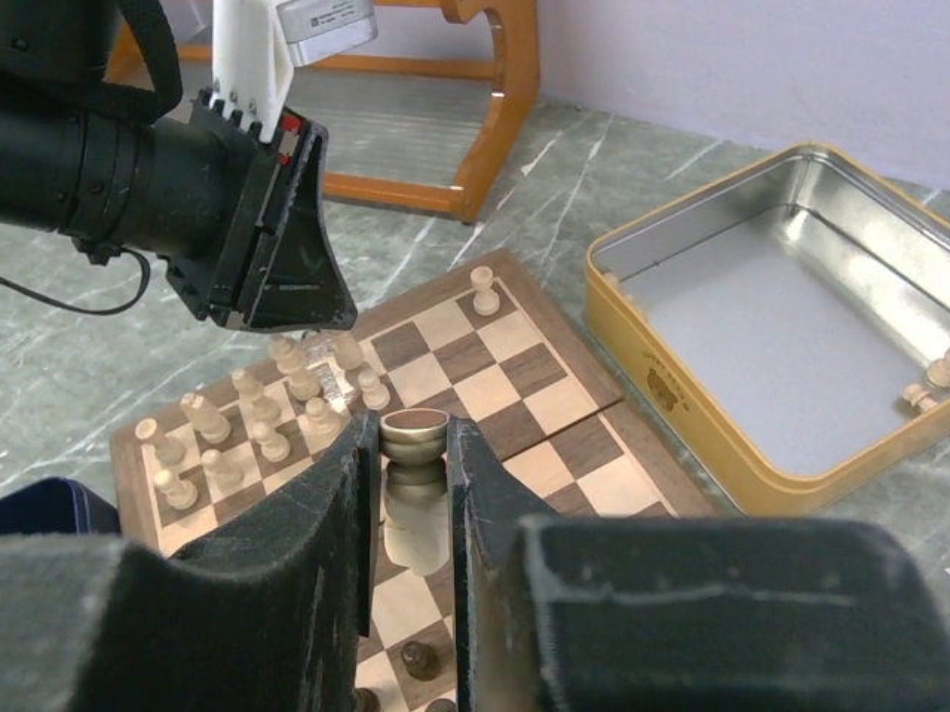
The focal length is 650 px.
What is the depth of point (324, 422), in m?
0.38
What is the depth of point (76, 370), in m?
0.48
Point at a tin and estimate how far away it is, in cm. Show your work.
Pixel: (693, 445)
Endpoints: (742, 168), (909, 456)
Size in pixels = sqrt((909 - 742)^2 + (456 - 168)^2) = 333 px
Actual size ≈ 19.9 cm
Depth = focal length * actual size / size in pixels = 650 * 19.9 / 333 = 38.8 cm
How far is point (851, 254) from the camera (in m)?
0.42
